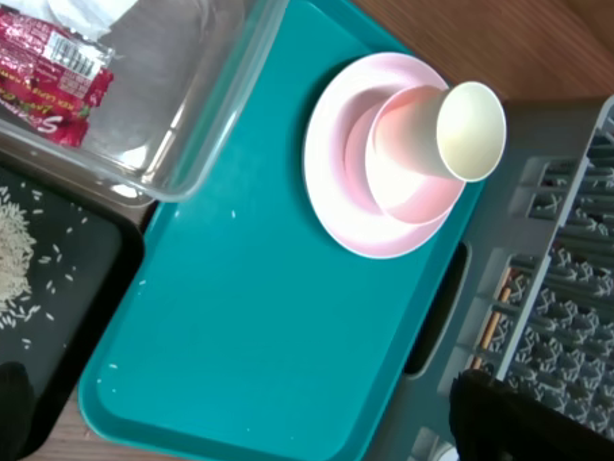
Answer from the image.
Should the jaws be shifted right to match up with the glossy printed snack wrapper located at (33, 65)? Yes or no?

no

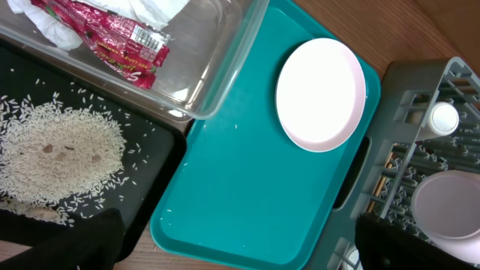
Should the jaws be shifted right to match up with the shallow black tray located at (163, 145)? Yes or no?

no

